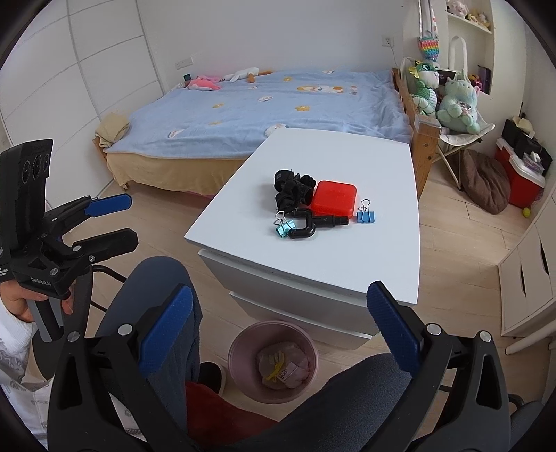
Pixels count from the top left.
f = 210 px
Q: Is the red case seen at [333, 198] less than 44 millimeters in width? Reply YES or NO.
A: NO
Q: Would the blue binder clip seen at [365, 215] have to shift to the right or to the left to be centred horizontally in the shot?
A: Left
